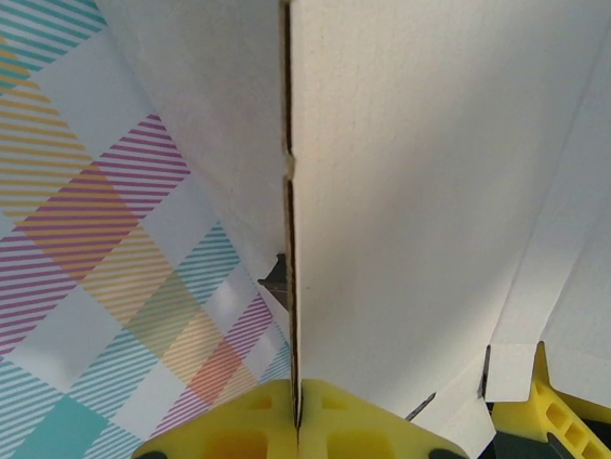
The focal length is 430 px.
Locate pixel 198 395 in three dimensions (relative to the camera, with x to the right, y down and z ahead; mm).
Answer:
(-161, 250, 630)

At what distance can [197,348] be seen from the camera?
0.60 meters

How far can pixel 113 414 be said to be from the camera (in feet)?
1.63

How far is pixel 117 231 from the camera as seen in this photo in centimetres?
42.9

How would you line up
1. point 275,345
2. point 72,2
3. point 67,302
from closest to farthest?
point 72,2 < point 67,302 < point 275,345

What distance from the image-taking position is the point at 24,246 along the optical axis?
1.164 feet

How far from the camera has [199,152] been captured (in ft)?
1.41

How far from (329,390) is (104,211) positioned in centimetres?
38.8

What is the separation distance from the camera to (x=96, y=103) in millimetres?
372

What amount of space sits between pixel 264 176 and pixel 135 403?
0.34 metres

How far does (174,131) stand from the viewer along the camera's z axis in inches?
16.73

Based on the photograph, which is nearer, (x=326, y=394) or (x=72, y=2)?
(x=326, y=394)

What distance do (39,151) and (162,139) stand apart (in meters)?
0.12

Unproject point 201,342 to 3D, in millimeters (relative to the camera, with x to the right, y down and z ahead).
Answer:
(-149, 162, 600)

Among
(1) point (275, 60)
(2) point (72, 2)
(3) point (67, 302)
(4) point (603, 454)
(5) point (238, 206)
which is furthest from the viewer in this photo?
(5) point (238, 206)

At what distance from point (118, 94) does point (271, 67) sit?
0.587ft

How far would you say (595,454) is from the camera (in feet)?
0.72

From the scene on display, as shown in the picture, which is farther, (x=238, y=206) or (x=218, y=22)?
(x=238, y=206)

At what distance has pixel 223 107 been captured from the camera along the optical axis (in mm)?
354

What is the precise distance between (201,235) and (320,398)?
1.559ft

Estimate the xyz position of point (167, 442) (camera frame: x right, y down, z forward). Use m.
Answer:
(-0.021, 0.032, 0.062)

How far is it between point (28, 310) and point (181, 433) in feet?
1.28

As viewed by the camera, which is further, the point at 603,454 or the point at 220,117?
the point at 220,117
